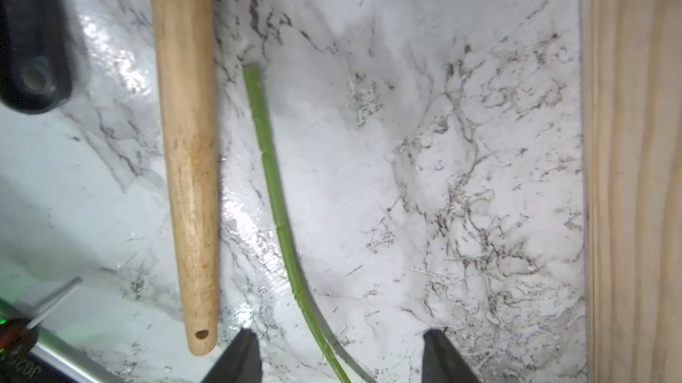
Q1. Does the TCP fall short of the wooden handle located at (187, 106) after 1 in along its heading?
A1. Yes.

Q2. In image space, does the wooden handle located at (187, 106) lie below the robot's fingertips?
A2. No.

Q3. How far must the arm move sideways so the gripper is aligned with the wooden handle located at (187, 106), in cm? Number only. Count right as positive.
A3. -4.8

